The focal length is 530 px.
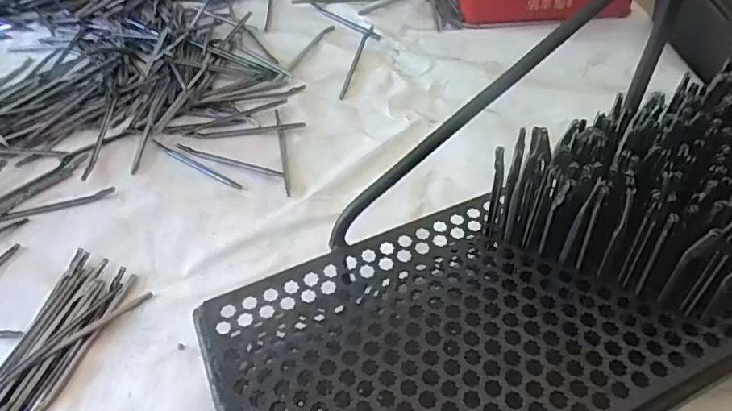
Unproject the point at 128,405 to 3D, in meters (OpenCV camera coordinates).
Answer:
(-0.160, 0.135, 0.360)

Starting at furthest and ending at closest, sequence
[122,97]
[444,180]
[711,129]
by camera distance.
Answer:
[122,97], [444,180], [711,129]

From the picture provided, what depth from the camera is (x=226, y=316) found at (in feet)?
0.935

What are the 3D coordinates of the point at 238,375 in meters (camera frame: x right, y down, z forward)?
(-0.063, 0.083, 0.261)

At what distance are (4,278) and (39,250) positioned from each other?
33mm

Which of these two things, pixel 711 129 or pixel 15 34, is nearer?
pixel 711 129

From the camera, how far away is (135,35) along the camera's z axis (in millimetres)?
646

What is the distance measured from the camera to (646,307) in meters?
0.283

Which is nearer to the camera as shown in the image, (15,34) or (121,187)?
(121,187)

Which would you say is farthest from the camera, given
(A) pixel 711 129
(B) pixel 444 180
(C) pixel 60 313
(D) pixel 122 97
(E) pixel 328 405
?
(D) pixel 122 97

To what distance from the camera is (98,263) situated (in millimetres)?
432

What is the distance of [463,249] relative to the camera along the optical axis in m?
0.308

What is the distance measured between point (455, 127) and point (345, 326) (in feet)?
0.400

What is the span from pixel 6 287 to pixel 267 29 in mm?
383

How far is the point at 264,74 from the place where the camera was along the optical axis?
22.66 inches

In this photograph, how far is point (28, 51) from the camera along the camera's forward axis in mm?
676

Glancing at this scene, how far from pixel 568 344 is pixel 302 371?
0.133 meters

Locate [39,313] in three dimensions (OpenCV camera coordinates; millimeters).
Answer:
(-249, 82, 407)

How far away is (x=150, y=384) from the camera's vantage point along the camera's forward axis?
1.216ft

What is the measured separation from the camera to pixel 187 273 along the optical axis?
0.427 metres

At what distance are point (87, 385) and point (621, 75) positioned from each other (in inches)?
21.47

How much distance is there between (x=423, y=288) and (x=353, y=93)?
0.305 meters

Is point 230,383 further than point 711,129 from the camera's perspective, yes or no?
No
